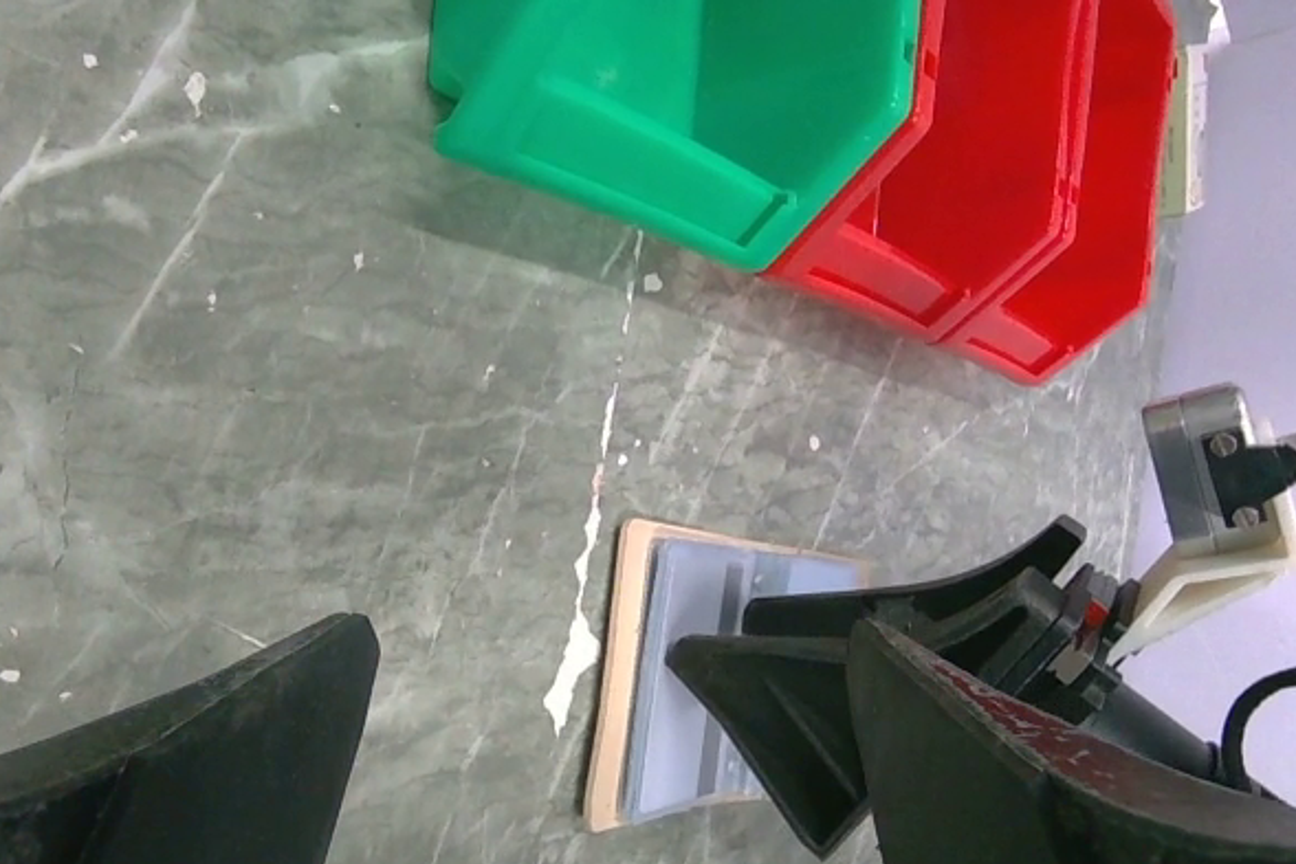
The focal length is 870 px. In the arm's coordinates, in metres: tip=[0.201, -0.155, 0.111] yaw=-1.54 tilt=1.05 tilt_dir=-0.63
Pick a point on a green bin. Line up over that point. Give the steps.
Green bin: pixel (711, 122)
Where the gripper would land: (351, 574)
Error right in the image ≈ 0.129 m
Error up in the image ≈ 0.141 m
Image right, in the arm's axes = (cos(yaw), sin(yaw)) = (cos(-1.54), sin(-1.54)) = (0.031, -1.000)
Image up, in the arm's axes = (-sin(yaw), cos(yaw)) = (1.000, 0.031)
Move = error right · image right + error up · image up = 0.129 · (0.031, -1.000) + 0.141 · (1.000, 0.031) = (0.145, -0.125) m
Target = tip + move = (0.201, -0.155) + (0.145, -0.125) = (0.346, -0.280) m
Distance to move = √(0.145² + (-0.125)²) = 0.191 m
Lined up to begin with (within 0.02 m)? 0.191 ≥ 0.02, so no
